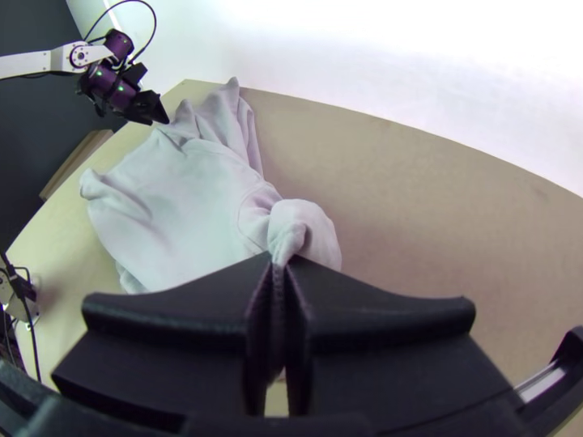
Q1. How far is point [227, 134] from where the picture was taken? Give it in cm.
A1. ~44.3 cm

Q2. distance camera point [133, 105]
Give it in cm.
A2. ~43.7 cm

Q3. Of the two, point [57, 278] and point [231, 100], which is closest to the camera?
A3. Point [57, 278]

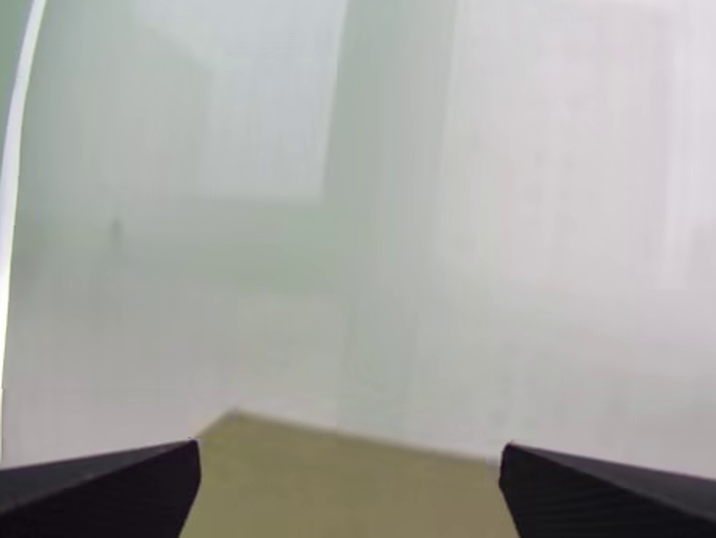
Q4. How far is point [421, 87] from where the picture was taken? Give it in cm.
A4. ~56.9 cm

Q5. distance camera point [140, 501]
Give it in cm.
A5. ~7.6 cm

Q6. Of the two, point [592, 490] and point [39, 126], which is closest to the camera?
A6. Point [592, 490]

